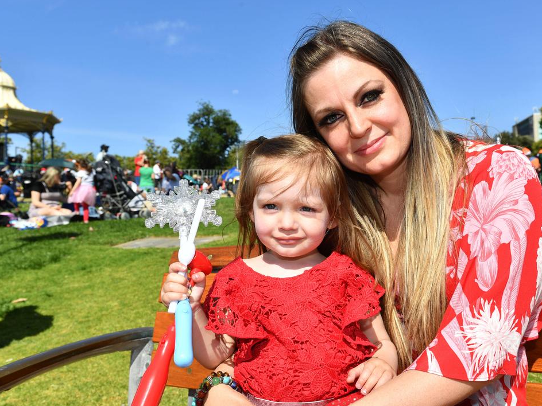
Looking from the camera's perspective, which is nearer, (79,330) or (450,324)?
(450,324)

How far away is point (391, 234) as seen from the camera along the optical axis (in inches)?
81.6

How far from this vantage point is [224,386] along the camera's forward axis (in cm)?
172

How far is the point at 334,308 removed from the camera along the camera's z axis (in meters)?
1.80

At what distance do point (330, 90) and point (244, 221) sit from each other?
68 cm

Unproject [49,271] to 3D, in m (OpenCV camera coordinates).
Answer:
(-3.50, 1.08, 7.73)

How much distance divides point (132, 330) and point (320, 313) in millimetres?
938

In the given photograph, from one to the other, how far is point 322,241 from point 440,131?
26.9 inches

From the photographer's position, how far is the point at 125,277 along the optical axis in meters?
6.97

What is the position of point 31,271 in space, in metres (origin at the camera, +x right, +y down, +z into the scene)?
(-3.82, 1.10, 7.83)

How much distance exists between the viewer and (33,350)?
15.4 feet

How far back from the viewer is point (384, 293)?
191cm

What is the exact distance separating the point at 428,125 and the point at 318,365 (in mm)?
986

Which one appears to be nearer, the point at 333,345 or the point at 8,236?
the point at 333,345

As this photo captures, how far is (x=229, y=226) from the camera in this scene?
1112 cm

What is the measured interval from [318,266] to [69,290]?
18.5ft

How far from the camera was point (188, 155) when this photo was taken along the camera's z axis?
58987mm

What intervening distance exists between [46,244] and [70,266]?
2.00 m

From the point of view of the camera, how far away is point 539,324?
1.71 metres

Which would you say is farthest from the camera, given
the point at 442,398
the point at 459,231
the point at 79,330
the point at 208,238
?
the point at 208,238

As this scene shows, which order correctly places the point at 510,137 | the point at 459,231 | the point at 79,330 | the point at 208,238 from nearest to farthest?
the point at 459,231, the point at 79,330, the point at 208,238, the point at 510,137

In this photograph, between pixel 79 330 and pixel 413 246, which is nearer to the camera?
pixel 413 246

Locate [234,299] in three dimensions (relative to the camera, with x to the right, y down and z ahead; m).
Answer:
(-0.14, 0.36, 1.84)
